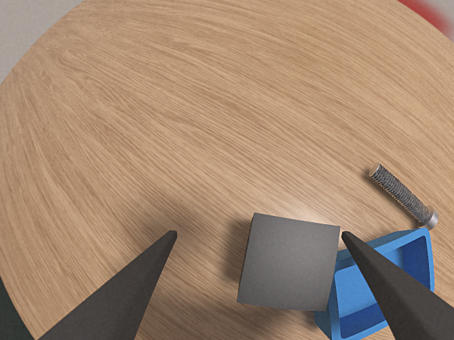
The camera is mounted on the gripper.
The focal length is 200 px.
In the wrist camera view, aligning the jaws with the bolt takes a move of 13.1 centimeters to the right and 1.2 centimeters up.
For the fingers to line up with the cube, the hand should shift 1.3 centimeters to the right.
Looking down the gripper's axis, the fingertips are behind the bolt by 2.6 centimeters.
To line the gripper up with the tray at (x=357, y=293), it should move 8.3 centimeters to the right and 6.1 centimeters down.
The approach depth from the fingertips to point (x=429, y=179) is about 5.4 centimeters.
